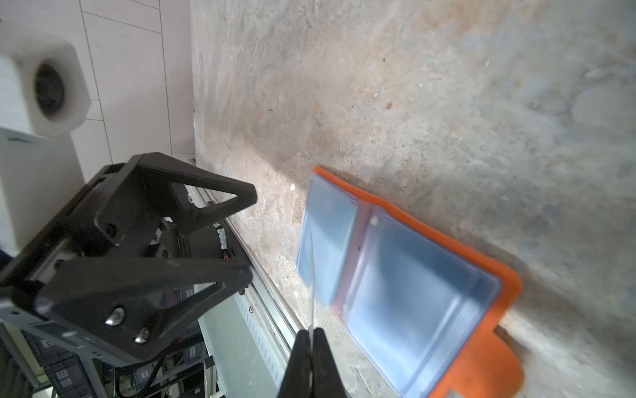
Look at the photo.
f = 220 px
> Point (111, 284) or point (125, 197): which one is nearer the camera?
Point (111, 284).
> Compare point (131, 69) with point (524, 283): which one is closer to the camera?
Point (524, 283).
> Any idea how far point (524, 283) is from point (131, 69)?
67.2 centimeters.
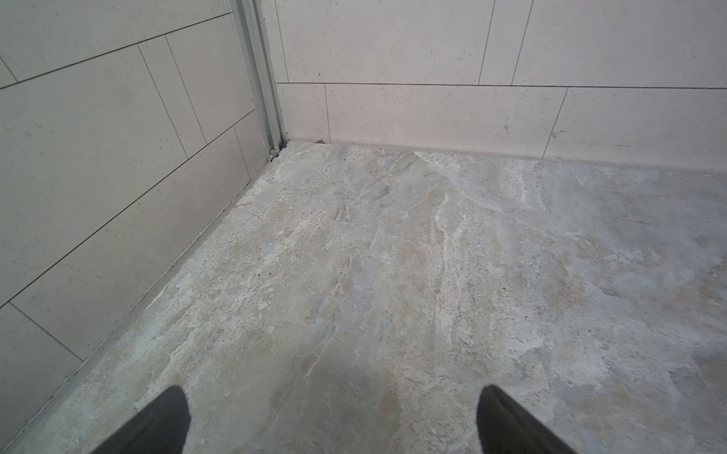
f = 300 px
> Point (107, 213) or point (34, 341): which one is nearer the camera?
Point (34, 341).
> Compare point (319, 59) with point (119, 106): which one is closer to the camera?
Point (119, 106).
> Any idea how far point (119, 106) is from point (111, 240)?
12.3 centimeters.
